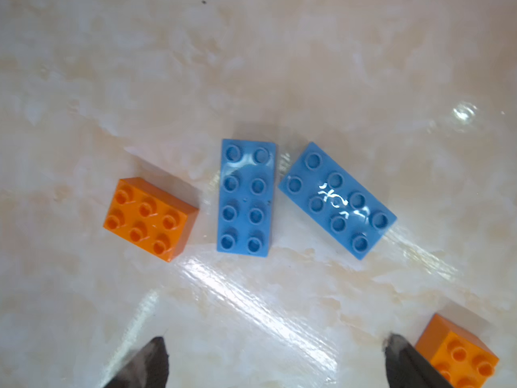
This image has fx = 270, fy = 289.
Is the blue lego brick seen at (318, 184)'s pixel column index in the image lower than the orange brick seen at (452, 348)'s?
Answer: Yes
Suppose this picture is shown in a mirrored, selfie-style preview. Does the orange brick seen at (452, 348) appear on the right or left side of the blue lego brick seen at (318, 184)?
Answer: Left
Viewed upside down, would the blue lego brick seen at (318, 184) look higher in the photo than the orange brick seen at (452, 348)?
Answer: No
